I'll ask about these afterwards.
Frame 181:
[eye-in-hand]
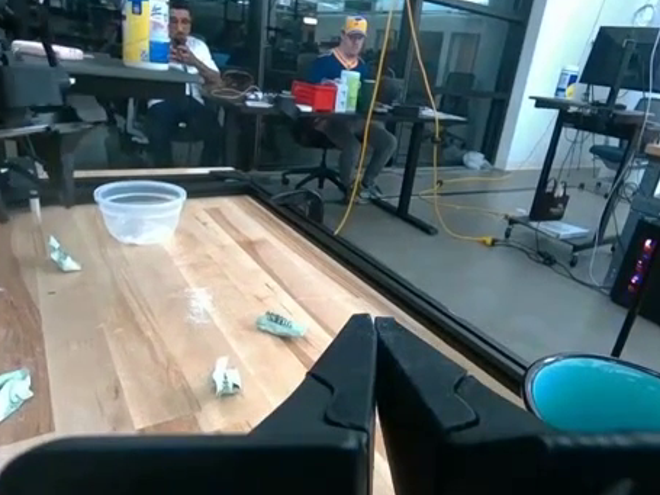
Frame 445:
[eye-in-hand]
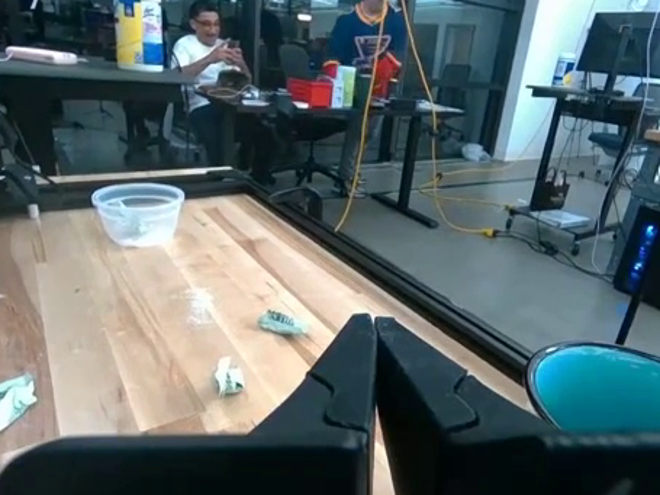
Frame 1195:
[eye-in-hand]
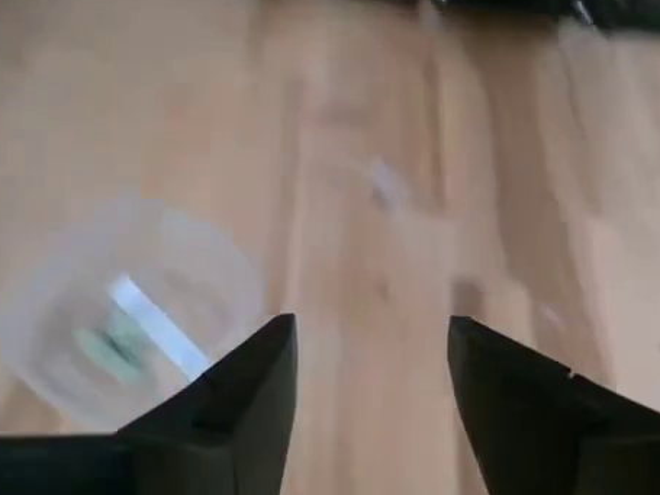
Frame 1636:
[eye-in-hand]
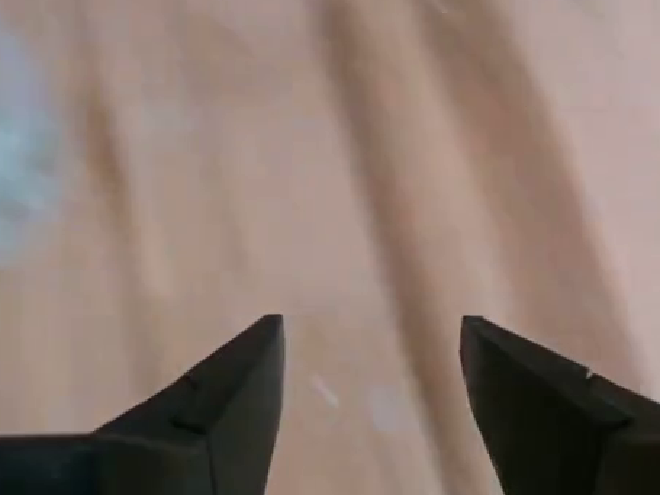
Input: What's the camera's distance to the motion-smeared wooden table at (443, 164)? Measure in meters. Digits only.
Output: 0.195
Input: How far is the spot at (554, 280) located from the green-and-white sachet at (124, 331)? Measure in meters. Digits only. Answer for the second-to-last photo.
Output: 0.231
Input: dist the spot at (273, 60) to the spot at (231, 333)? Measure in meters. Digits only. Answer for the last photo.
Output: 0.118
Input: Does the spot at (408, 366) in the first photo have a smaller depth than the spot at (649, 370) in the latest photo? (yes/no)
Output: yes
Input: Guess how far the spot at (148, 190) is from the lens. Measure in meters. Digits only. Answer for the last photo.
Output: 0.192
